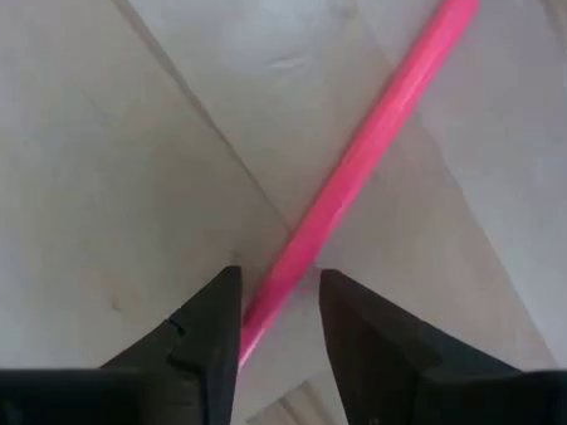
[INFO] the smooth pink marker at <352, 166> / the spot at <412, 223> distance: 2.5 cm
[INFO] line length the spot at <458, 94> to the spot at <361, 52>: 2.7 cm
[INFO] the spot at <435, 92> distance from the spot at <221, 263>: 6.9 cm
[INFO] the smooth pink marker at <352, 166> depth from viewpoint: 10.3 cm
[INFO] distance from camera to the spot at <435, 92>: 10.6 cm
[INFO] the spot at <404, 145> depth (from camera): 10.8 cm
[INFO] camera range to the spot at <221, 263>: 10.7 cm
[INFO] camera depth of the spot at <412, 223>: 11.3 cm
